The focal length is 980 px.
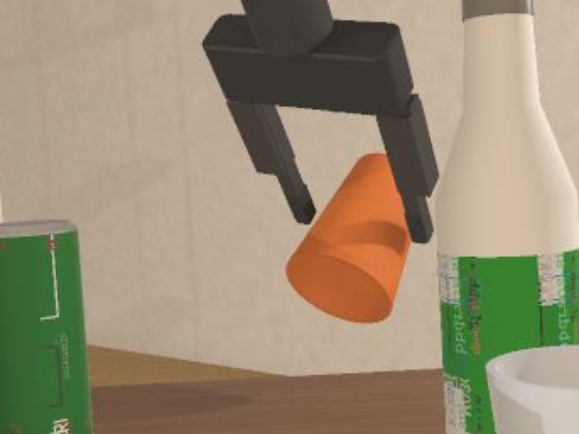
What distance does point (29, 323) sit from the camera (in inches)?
19.02

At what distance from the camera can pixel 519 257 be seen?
1.306 ft

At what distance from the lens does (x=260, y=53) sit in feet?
1.730

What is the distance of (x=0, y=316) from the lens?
48.4cm

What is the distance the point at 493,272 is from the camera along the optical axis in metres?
0.401

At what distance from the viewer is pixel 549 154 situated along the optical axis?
1.335 ft

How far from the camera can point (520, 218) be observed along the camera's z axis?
39.7cm

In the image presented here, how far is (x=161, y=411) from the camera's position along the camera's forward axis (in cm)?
63.6

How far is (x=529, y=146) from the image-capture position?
0.404 m
